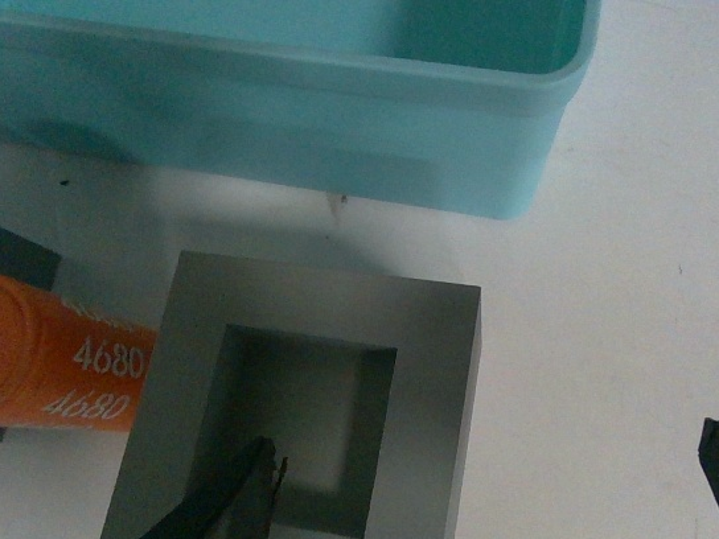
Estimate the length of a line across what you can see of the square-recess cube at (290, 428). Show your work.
Actual size ~ 9.5 cm
Edge pixels: (143, 396), (461, 467)
Size in the image = sqrt((461 - 143)**2 + (467 - 396)**2) = 326 px
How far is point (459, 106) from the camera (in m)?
0.150
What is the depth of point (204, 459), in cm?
15.1
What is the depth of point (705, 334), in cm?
21.6
